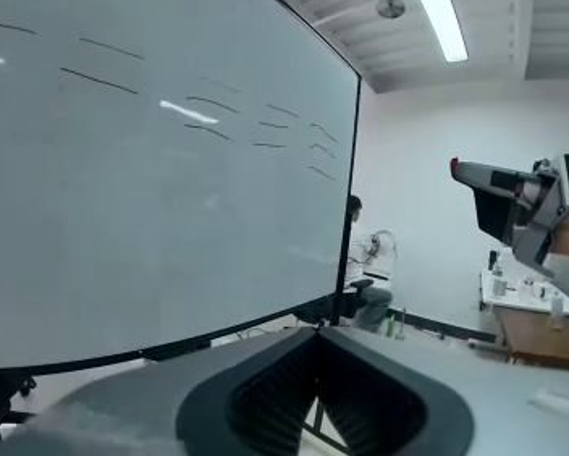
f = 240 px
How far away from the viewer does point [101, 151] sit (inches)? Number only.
13.6
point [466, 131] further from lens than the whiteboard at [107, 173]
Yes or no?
yes
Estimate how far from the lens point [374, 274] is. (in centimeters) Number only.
229.0
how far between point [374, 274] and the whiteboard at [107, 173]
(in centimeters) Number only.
232.1
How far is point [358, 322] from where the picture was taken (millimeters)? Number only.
2010
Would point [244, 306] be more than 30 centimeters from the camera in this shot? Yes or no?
yes
